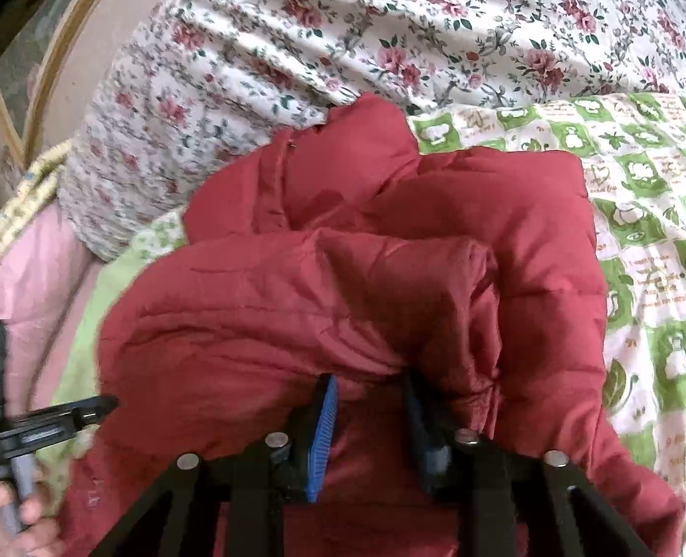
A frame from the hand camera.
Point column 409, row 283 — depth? 96 millimeters.
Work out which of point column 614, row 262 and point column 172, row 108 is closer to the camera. Point column 614, row 262.
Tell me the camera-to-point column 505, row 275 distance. 94 millimeters.
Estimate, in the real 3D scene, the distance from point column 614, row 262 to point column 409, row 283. 125 millimeters.
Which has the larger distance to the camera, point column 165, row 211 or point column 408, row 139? Point column 165, row 211.
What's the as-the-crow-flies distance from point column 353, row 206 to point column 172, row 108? 290 millimeters.
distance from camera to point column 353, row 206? 211 millimeters.
